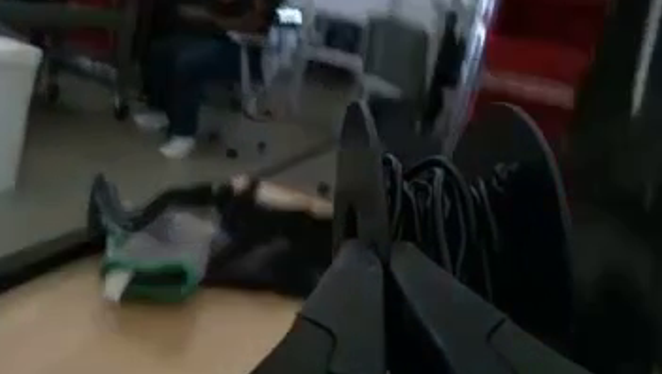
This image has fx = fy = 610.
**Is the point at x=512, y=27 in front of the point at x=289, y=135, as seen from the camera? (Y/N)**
Y

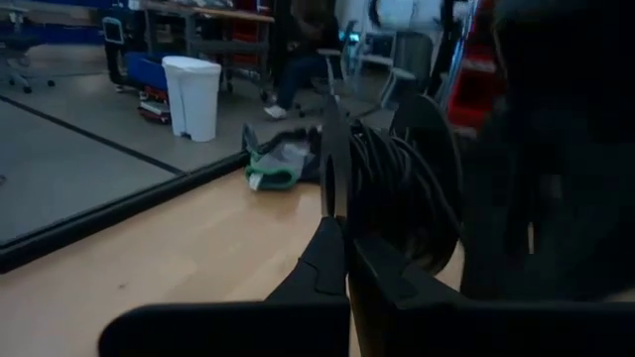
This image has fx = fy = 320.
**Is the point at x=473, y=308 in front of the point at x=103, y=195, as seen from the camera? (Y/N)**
Y

